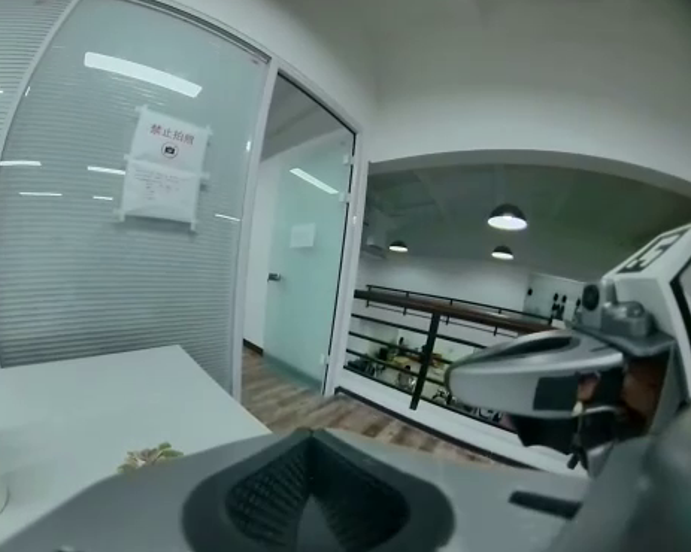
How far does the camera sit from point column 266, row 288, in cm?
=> 239
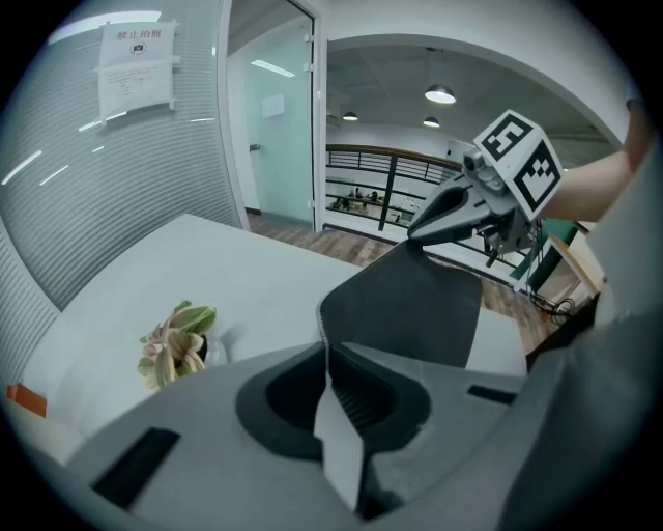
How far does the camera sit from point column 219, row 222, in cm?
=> 79
